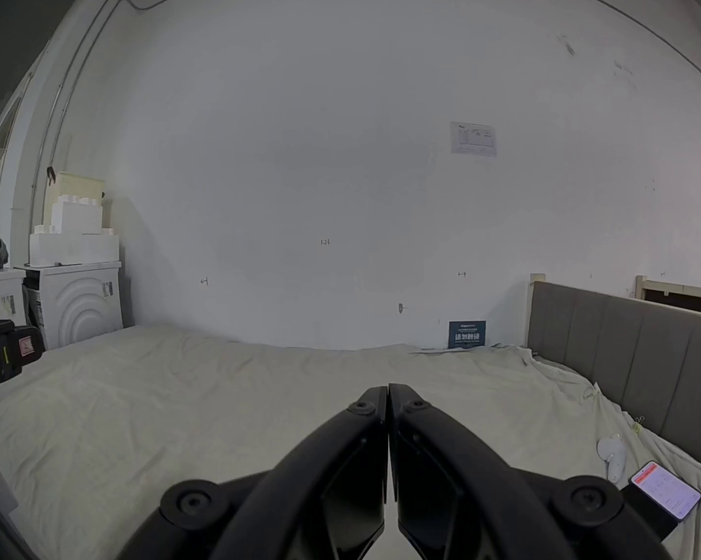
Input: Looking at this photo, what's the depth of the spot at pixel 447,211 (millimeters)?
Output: 1142
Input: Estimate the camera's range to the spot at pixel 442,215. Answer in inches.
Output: 45.1
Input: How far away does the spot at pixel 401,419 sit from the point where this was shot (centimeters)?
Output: 7.8
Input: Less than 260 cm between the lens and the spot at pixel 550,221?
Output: yes
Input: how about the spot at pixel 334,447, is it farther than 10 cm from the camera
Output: no
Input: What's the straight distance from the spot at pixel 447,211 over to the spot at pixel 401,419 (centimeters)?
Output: 119.0
